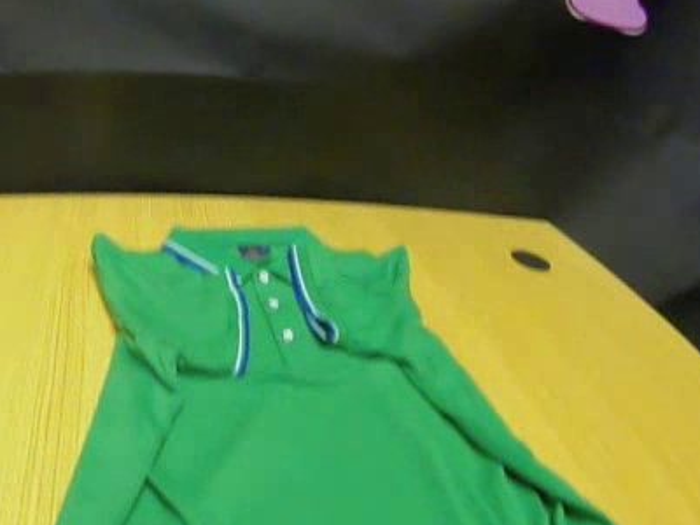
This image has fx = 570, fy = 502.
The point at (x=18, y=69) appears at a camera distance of 49.3 cm.
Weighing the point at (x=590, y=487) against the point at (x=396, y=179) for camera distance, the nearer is the point at (x=590, y=487).
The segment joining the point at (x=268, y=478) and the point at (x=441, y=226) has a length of 47.9 cm.
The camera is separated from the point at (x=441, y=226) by 69.9 cm.
